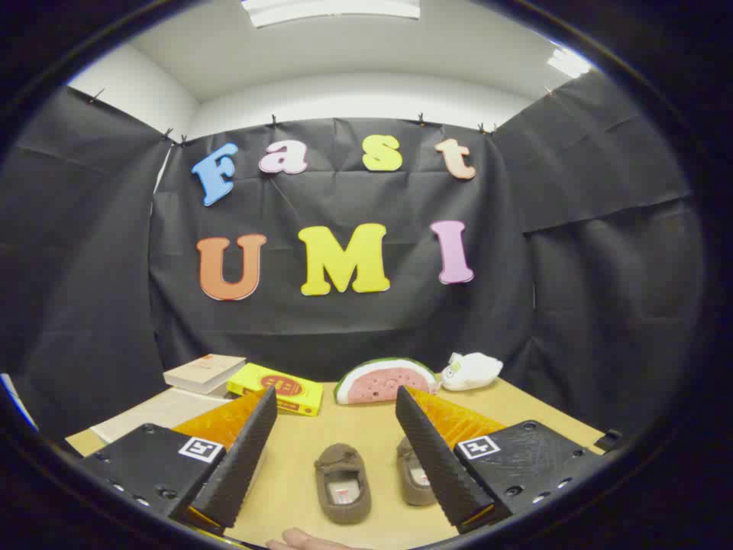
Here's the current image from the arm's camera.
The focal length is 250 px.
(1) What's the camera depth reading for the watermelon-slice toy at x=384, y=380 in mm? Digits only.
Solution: 614
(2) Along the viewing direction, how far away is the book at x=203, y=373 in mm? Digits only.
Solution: 541
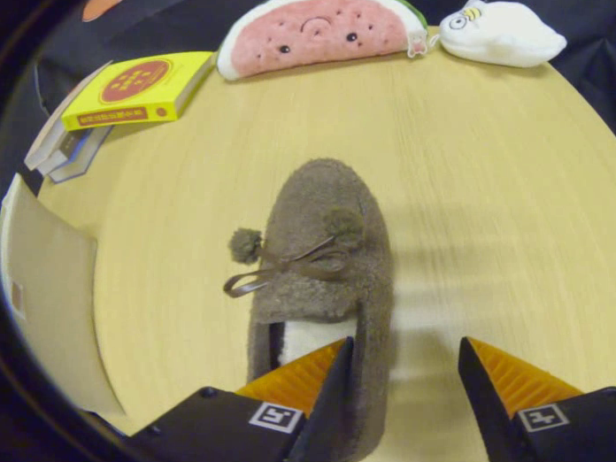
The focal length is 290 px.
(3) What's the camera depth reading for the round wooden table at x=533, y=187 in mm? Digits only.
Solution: 195
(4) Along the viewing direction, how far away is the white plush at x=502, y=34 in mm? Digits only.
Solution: 217
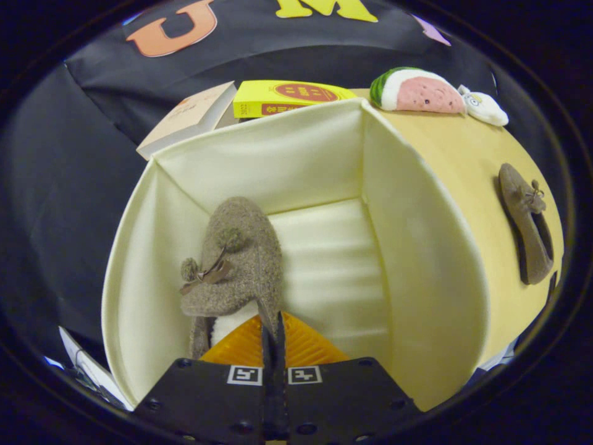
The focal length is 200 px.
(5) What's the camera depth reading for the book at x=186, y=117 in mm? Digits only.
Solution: 280
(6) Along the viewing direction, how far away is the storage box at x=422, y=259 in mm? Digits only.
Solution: 104
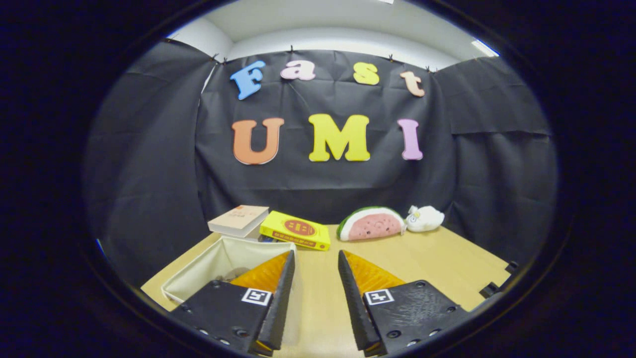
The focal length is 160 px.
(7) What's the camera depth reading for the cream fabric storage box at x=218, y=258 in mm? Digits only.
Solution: 269
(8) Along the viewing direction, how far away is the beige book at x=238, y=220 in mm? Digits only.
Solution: 530
